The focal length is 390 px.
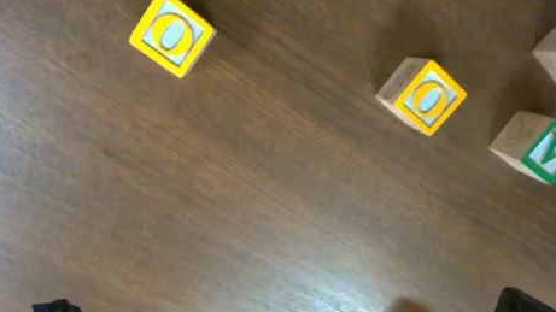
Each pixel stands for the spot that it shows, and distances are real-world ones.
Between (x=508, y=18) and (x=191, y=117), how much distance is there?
0.199m

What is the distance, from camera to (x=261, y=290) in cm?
27.3

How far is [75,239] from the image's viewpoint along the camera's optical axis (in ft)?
0.823

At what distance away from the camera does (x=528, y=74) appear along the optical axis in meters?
0.249

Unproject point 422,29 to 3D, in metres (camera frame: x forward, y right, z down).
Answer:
(0.235, 0.085, -0.074)

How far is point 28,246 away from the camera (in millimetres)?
249

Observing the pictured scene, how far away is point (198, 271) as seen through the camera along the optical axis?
10.42 inches

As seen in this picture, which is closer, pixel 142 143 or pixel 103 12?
pixel 103 12

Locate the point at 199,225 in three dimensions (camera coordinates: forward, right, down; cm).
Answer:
(25.6, -5.2, 4.6)

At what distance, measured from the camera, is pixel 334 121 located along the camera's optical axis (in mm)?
245

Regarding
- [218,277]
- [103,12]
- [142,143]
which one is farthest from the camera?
[218,277]

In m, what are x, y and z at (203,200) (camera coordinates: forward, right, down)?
(0.251, -0.048, 0.029)

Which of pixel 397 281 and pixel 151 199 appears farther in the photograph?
pixel 397 281

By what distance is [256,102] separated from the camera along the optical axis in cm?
23.8

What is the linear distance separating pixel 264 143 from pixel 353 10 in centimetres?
9.3

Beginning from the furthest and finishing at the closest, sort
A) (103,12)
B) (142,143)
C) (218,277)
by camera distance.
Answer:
(218,277), (142,143), (103,12)

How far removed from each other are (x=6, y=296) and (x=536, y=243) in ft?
1.238

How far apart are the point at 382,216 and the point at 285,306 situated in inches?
3.78

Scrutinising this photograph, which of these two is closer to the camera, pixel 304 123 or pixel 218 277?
pixel 304 123

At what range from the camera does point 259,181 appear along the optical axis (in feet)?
0.824

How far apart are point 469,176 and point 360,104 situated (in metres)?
0.094

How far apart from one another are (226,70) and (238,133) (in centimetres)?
3.8

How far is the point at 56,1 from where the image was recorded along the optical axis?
214 mm
